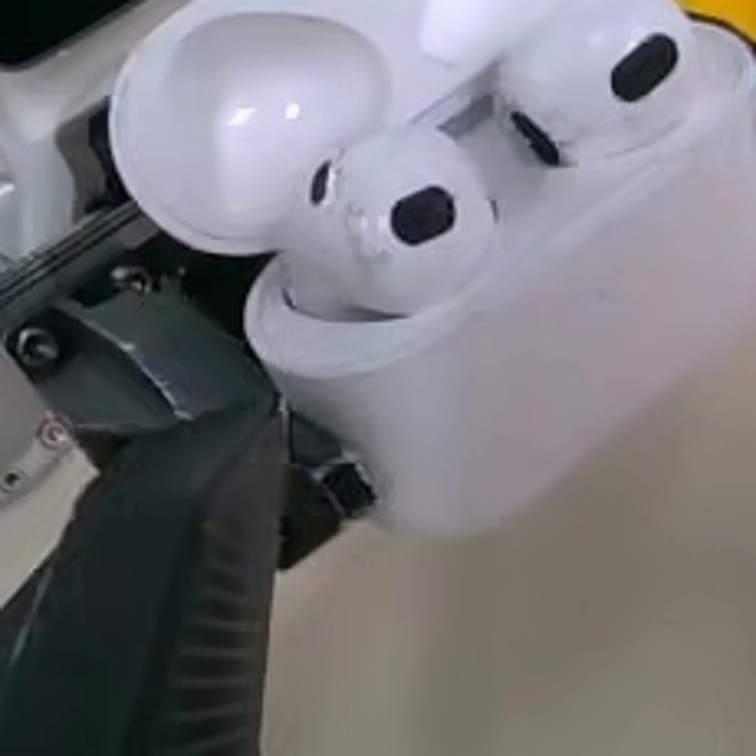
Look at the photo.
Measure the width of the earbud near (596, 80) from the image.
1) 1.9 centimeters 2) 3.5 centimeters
1
